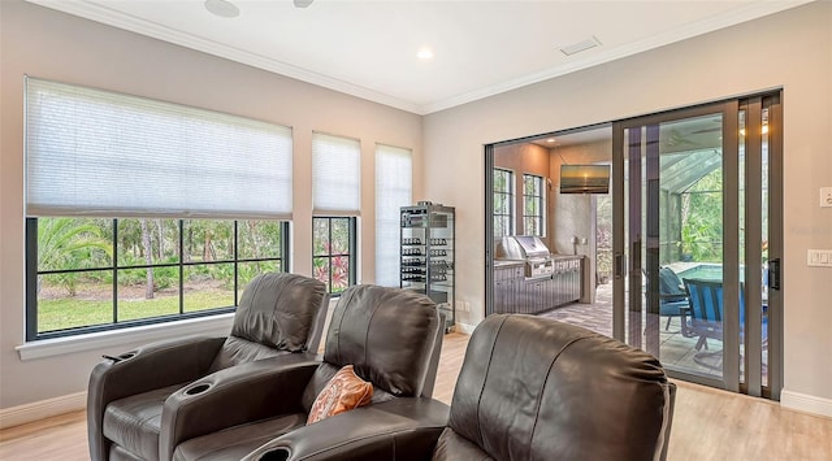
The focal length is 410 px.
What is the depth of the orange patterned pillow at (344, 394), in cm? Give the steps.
Edge pixels: (308, 413), (374, 388)
Real size ≈ 29.0 cm
Apparent size = sqrt((374 - 308)^2 + (413 - 388)^2) = 71 px
Depth = focal length * real size / apparent size = 410 * 29.0 / 71 = 167.5 cm
